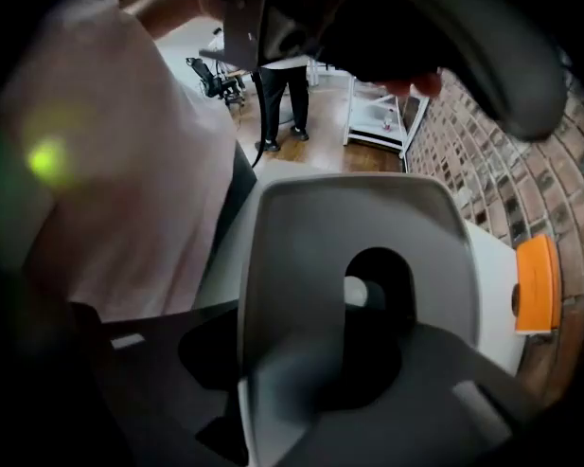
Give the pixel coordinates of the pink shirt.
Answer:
(96, 210)

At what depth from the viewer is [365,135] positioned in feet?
3.915

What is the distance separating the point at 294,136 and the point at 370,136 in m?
0.818

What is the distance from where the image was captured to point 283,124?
157.0 centimetres

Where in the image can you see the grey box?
(359, 237)

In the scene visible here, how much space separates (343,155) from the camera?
4.068ft

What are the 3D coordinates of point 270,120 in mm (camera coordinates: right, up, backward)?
(-216, 1108, -1187)

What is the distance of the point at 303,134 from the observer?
1380mm

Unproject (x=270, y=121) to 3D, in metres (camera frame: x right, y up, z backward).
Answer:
(-0.216, 1.103, -1.194)

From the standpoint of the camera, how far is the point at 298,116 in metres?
1.251

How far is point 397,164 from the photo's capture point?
3.694 feet

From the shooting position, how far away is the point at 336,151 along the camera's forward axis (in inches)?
50.25

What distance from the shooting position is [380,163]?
1.151 m
